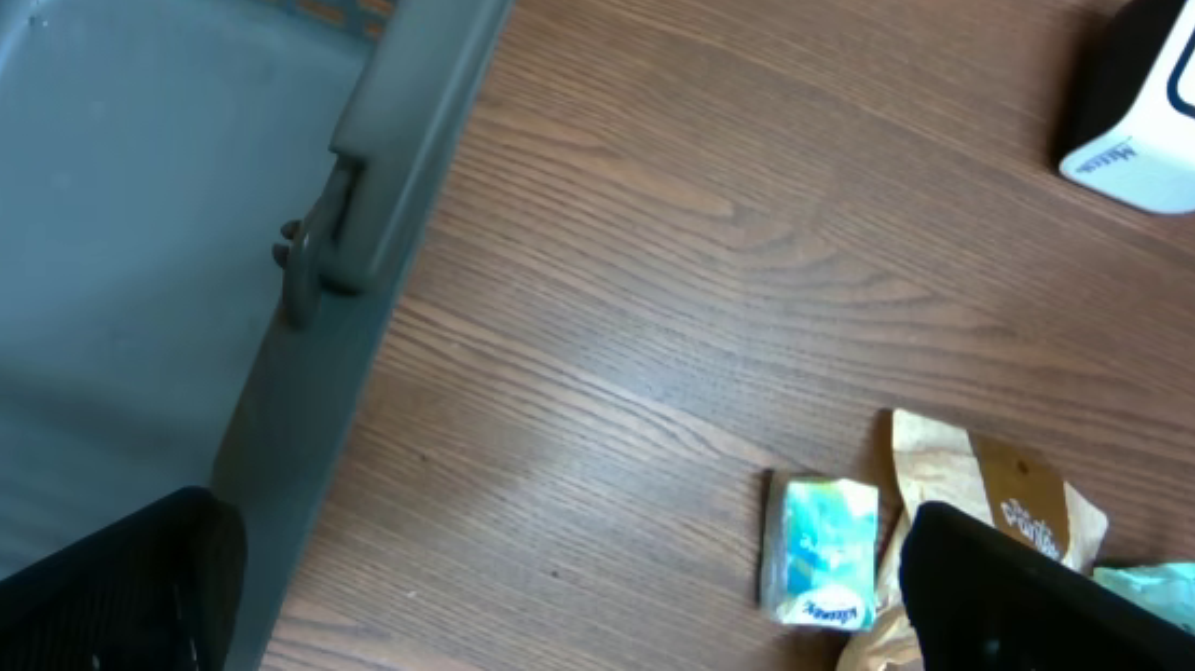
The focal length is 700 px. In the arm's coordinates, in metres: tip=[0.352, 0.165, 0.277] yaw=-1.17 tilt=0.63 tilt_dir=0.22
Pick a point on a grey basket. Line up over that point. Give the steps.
Grey basket: pixel (132, 175)
Where the gripper would land: (495, 431)
Offset right in the picture ≈ -0.181 m
Offset up in the picture ≈ 0.122 m
Picture right, in the arm's axes = (cos(yaw), sin(yaw)) = (cos(-1.17), sin(-1.17)) = (0.390, -0.921)
Picture up, in the arm's axes = (-sin(yaw), cos(yaw)) = (0.921, 0.390)
Move = offset right * picture right + offset up * picture up = -0.181 * (0.390, -0.921) + 0.122 * (0.921, 0.390) = (0.042, 0.214) m
New position = tip + move = (0.352, 0.165) + (0.042, 0.214) = (0.394, 0.379) m
Distance to move = sqrt(0.042^2 + 0.214^2) = 0.218 m
Lined up to begin with (within 0.02 m)? 0.218 >= 0.02, so no
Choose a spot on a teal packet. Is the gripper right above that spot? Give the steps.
Teal packet: pixel (827, 549)
Where the gripper would land: (495, 431)
Offset right in the picture ≈ 0.166 m
Offset up in the picture ≈ -0.056 m
Picture right, in the arm's axes = (cos(yaw), sin(yaw)) = (cos(-1.17), sin(-1.17)) = (0.390, -0.921)
Picture up, in the arm's axes = (-sin(yaw), cos(yaw)) = (0.921, 0.390)
Move = offset right * picture right + offset up * picture up = 0.166 * (0.390, -0.921) + (-0.056) * (0.921, 0.390) = (0.013, -0.175) m
New position = tip + move = (0.352, 0.165) + (0.013, -0.175) = (0.365, -0.010) m
Distance to move = sqrt(0.013^2 + (-0.175)^2) = 0.175 m
Lined up (within 0.02 m)? 0.175 >= 0.02, so no
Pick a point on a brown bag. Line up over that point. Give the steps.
Brown bag: pixel (995, 499)
Where the gripper would land: (495, 431)
Offset right in the picture ≈ 0.257 m
Offset up in the picture ≈ -0.033 m
Picture right, in the arm's axes = (cos(yaw), sin(yaw)) = (cos(-1.17), sin(-1.17)) = (0.390, -0.921)
Picture up, in the arm's axes = (-sin(yaw), cos(yaw)) = (0.921, 0.390)
Move = offset right * picture right + offset up * picture up = 0.257 * (0.390, -0.921) + (-0.033) * (0.921, 0.390) = (0.070, -0.250) m
New position = tip + move = (0.352, 0.165) + (0.070, -0.250) = (0.422, -0.085) m
Distance to move = sqrt(0.070^2 + (-0.250)^2) = 0.260 m
Lined up to begin with (within 0.02 m)? 0.260 >= 0.02, so no
